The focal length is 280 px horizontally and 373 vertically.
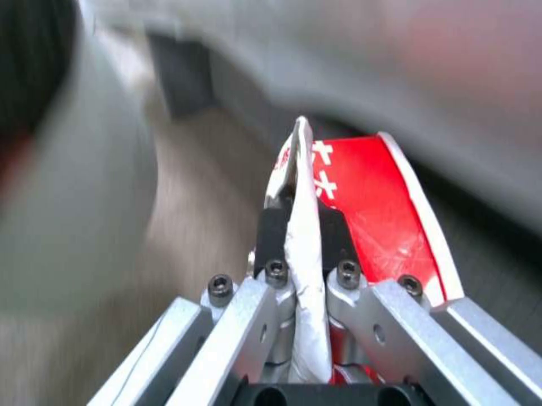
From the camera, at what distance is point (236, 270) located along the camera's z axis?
0.404 meters

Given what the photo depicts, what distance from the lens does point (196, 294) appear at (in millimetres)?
386

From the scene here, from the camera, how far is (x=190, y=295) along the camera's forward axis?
38.4cm
